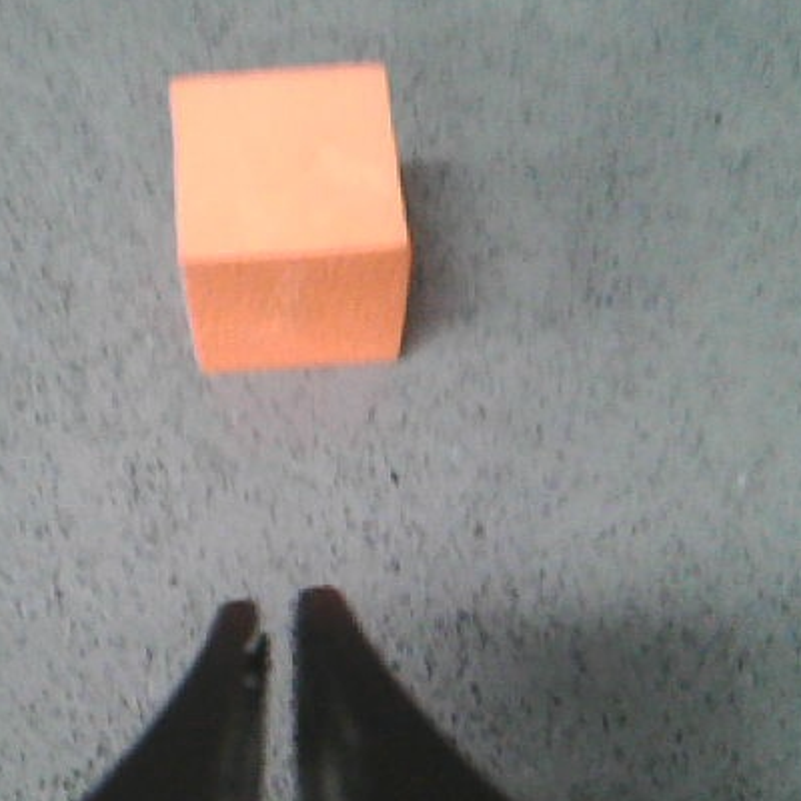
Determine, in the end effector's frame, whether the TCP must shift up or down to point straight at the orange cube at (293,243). Up.
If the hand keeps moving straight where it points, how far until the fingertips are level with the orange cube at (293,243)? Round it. 14 centimeters.
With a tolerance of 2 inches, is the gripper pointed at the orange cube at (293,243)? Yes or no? Yes.
